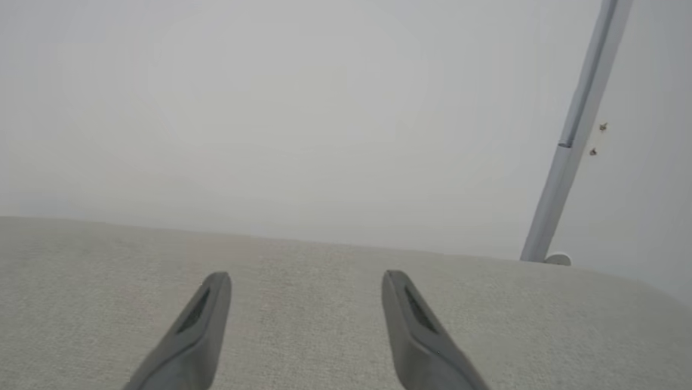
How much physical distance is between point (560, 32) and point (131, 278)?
1.944ft

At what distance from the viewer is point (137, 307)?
0.313m

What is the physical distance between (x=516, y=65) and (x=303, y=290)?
16.25 inches

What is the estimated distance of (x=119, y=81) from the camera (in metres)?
0.536

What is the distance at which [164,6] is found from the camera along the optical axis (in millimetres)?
501

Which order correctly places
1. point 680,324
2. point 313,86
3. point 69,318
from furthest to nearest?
point 313,86, point 680,324, point 69,318

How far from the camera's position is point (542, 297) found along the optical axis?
406 millimetres

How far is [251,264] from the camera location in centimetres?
39.4

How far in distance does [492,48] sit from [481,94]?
5.8 cm

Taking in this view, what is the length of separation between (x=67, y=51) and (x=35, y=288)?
0.384 metres

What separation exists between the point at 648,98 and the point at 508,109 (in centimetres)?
21.7

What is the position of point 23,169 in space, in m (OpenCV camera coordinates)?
(-0.573, -0.047, 0.589)

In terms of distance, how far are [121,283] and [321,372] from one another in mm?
224

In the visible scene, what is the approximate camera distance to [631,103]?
59.5 cm

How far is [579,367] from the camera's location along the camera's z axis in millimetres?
315

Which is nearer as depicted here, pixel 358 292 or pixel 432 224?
pixel 358 292

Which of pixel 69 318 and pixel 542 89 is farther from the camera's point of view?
pixel 542 89

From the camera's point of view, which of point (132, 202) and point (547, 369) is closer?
point (547, 369)

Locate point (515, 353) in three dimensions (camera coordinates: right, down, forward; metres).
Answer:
(0.139, 0.131, 0.319)

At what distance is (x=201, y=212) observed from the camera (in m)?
0.614

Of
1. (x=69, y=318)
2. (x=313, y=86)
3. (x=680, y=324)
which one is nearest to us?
(x=69, y=318)

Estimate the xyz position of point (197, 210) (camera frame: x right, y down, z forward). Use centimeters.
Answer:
(-25.5, 2.6, 61.2)

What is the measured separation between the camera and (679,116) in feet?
1.972
